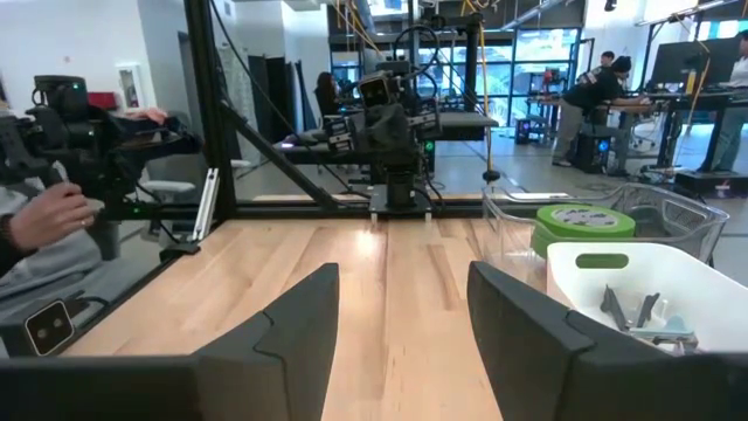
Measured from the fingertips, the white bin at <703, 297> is 41 centimeters away.
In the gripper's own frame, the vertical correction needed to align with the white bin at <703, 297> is 15 centimeters down.
